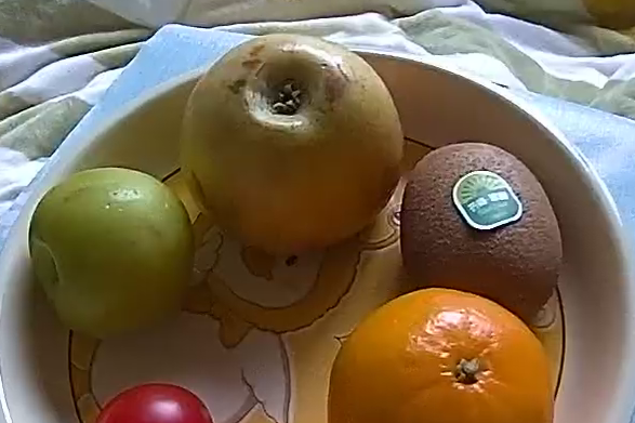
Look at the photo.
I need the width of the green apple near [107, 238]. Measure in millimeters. roughly 50mm
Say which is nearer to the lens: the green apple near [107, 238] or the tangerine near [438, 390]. the tangerine
